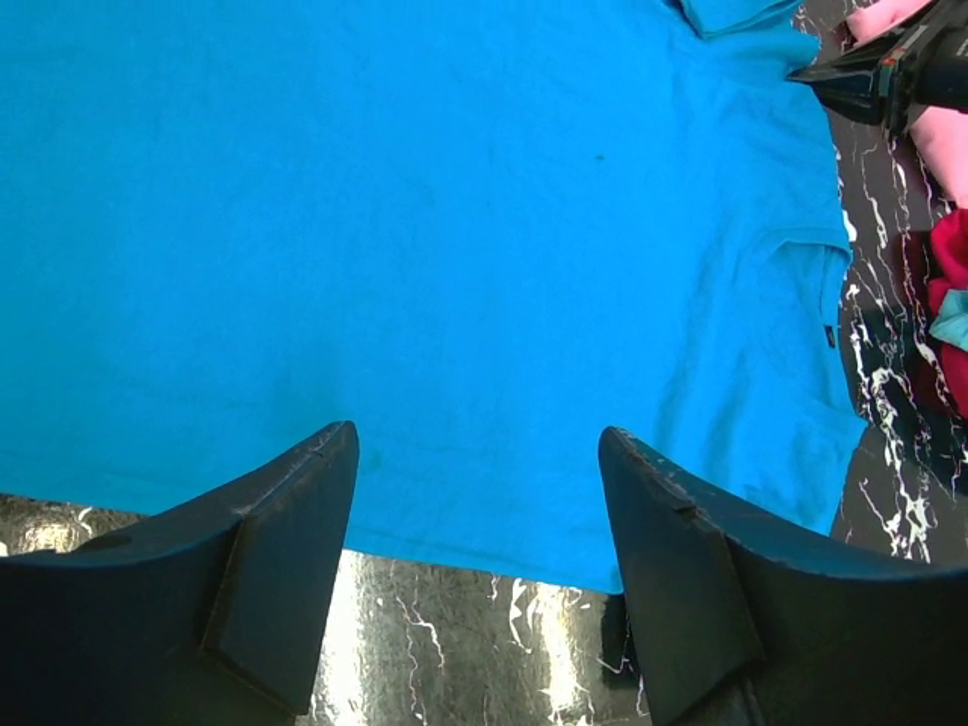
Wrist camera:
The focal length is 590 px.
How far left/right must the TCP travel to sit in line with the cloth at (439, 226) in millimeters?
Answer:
left by 27
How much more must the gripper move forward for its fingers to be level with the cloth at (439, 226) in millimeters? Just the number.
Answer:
208
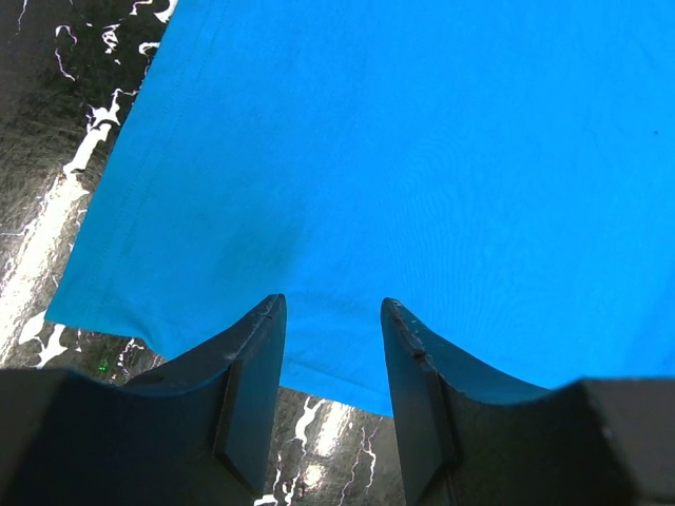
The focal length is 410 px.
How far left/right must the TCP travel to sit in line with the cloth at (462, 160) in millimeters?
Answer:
right by 82
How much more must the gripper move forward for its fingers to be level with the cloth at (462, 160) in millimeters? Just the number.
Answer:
140
